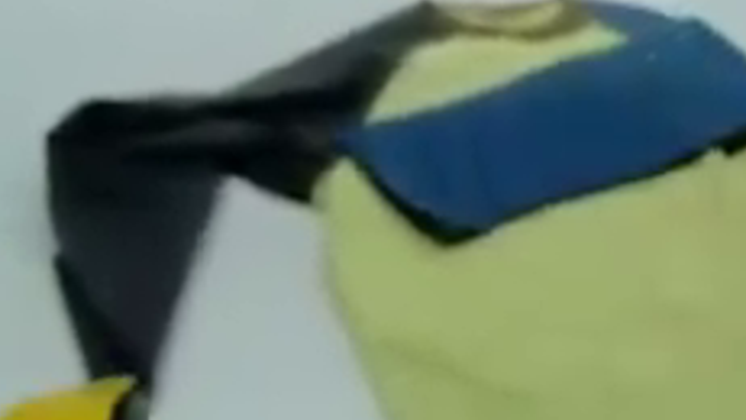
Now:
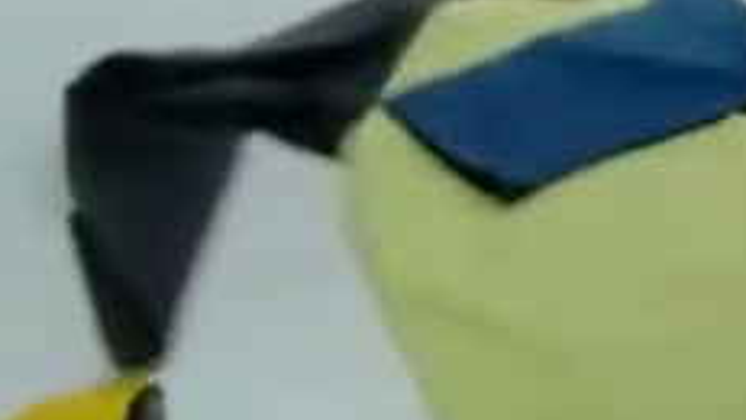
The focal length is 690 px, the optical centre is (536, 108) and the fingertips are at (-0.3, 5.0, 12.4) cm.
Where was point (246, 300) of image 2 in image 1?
[226, 342]
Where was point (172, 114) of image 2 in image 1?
[151, 159]
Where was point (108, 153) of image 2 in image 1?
[88, 196]
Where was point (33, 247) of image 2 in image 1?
[15, 283]
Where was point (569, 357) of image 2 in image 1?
[543, 396]
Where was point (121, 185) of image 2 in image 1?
[102, 228]
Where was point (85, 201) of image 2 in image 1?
[68, 244]
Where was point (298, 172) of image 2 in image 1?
[274, 217]
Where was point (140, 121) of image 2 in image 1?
[120, 165]
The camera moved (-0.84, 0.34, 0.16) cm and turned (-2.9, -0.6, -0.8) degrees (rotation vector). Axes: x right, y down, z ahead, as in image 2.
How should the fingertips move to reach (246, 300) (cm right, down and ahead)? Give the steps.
In image 1: (226, 342)
Lens distortion: too large to triangulate
Estimated depth: about 25.2 cm
Right of the camera: about -11.7 cm
Down from the camera: about 7.7 cm
Offset = (right, down, depth) - fingertips = (-11.7, 7.7, 25.2) - (-0.3, 5.0, 12.4) = (-11.4, 2.7, 12.8) cm
Is that point where the fingertips would close? no
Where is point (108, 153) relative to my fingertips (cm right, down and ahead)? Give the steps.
In image 1: (88, 196)
Lens distortion: too large to triangulate
Estimated depth: about 27.8 cm
Right of the camera: about -20.1 cm
Down from the camera: about 2.1 cm
Offset = (right, down, depth) - fingertips = (-20.1, 2.1, 27.8) - (-0.3, 5.0, 12.4) = (-19.8, -2.9, 15.4) cm
Is that point where the fingertips would close? no
